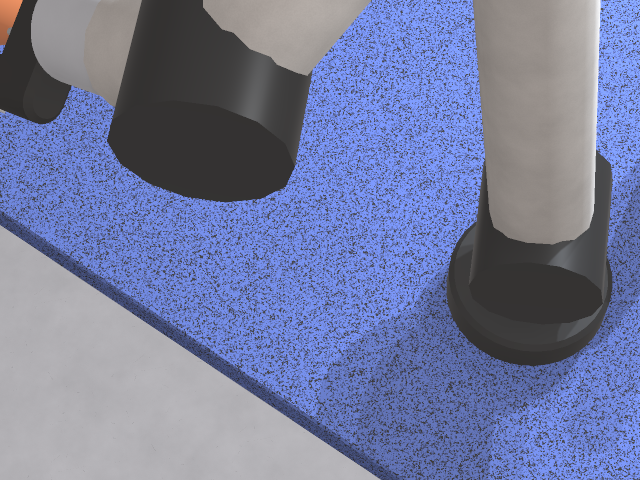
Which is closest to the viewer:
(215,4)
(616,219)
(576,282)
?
(215,4)

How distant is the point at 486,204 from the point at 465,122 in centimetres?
19.8

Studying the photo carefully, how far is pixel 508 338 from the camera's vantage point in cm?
125.5

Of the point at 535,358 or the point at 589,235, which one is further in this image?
the point at 535,358

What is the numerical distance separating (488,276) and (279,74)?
1.301 feet

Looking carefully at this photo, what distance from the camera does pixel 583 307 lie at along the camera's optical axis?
120.0cm

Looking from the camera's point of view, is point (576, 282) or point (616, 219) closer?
point (576, 282)

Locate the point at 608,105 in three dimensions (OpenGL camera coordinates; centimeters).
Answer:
(24.5, 11.4, -139.5)

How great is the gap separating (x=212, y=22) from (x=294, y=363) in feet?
1.662

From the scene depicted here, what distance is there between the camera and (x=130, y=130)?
831 mm

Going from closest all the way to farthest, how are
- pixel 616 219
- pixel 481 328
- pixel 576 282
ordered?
1. pixel 576 282
2. pixel 481 328
3. pixel 616 219

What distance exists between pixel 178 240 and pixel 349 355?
6.76 inches

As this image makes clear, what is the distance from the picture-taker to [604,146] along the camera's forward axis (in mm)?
1376

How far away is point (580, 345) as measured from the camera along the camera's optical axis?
4.178ft

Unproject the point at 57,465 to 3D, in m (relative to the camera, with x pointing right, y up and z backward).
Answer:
(-0.328, -0.282, -2.055)

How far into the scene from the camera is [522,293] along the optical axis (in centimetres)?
119.5

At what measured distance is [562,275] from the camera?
1.162 m

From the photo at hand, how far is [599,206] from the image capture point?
1194 millimetres

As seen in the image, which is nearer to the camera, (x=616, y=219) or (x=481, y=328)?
(x=481, y=328)

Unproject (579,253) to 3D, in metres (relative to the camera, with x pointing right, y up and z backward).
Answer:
(0.184, -0.010, -1.163)

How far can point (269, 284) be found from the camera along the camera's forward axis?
4.315 ft

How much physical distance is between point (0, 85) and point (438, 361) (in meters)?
0.464

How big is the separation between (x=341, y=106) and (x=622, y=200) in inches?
9.77
